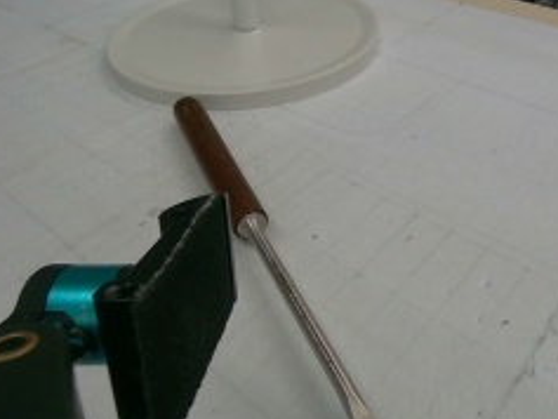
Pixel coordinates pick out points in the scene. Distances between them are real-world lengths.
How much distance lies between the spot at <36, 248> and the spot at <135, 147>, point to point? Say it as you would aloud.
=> Eight centimetres.
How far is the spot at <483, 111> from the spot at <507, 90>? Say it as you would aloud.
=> Three centimetres.
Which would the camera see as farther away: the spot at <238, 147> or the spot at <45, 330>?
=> The spot at <238, 147>.
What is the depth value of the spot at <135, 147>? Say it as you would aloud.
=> Thirty-two centimetres.
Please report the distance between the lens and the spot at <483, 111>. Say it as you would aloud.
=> Thirty-one centimetres.
